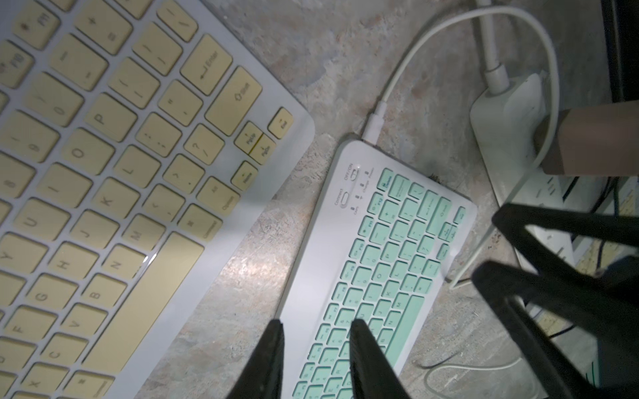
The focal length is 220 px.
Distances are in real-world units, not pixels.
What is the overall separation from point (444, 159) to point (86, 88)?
214 millimetres

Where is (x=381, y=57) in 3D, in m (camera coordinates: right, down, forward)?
(0.040, -0.084, 0.137)

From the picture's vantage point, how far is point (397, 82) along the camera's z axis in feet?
0.476

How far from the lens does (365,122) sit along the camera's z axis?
0.472 ft

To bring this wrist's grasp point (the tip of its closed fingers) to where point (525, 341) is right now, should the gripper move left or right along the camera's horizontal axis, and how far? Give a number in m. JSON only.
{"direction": "right", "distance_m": 0.100}

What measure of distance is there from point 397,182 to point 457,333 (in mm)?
197

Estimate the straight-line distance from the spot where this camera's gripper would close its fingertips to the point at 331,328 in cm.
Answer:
8.9

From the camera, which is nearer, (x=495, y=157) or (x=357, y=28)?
(x=357, y=28)

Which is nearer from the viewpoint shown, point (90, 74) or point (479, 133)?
point (90, 74)

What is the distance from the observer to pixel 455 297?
22.8cm

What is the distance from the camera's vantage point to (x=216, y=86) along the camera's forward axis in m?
0.109

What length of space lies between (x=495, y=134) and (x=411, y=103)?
0.075m

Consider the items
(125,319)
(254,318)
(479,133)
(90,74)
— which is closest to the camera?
(90,74)

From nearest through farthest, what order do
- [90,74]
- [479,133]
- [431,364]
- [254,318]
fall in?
1. [90,74]
2. [254,318]
3. [479,133]
4. [431,364]

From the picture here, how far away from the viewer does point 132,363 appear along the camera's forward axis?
0.125m

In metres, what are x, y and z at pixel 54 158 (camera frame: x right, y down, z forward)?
(-0.110, -0.018, 0.094)

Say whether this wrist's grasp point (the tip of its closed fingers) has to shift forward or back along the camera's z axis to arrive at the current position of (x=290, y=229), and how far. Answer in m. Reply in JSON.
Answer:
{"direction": "forward", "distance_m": 0.047}

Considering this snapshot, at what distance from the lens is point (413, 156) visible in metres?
0.165

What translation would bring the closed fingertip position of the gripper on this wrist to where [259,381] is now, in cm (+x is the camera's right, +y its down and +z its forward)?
(-1.6, -0.3, -3.2)

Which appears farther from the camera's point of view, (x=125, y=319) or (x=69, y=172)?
(x=125, y=319)

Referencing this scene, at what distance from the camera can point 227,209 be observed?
0.408 ft

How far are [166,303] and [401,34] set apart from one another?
7.97 inches

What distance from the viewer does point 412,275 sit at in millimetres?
191

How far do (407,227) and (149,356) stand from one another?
18.4 centimetres

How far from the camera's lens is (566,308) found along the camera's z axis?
94mm

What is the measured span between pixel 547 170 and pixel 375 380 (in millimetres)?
214

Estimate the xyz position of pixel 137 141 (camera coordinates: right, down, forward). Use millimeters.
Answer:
(-81, -27, 103)
